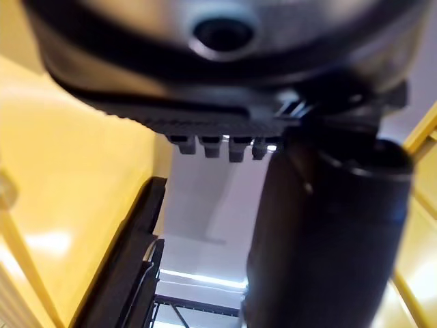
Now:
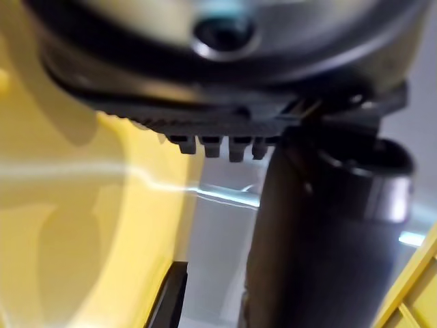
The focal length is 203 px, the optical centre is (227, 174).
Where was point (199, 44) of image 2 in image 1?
moved
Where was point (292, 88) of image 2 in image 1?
on the gripper
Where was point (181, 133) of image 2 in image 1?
on the gripper
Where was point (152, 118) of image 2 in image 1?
on the gripper
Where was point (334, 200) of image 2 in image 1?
on the gripper
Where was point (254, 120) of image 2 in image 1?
on the gripper
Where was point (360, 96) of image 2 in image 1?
on the gripper
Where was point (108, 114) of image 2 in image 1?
on the gripper
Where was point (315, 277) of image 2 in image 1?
on the gripper
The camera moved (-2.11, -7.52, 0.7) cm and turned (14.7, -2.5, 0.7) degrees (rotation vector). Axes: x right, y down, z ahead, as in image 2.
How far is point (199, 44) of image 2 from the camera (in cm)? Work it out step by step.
In image 1: it moved, so can't triangulate
Depth ~ 4.4 cm
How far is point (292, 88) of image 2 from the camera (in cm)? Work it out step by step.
In image 1: it moves with the camera, so can't triangulate
Depth ~ 4.8 cm
